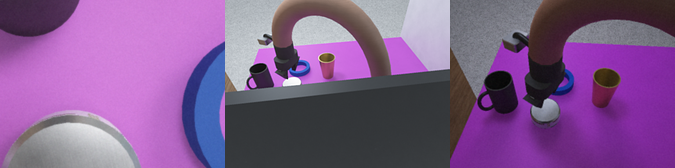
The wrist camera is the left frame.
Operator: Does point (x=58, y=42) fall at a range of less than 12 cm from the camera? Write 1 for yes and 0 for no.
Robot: 0
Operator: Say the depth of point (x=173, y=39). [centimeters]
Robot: Point (x=173, y=39) sits about 22.6 cm away.
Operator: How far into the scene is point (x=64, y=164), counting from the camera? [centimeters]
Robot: Looks like 18.6 cm.
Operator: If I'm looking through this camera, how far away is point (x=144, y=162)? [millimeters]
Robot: The depth is 227 mm.
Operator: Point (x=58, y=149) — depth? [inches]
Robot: It's roughly 7.3 in from the lens.
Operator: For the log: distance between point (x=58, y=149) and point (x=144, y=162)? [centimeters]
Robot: I get 6.9 cm.
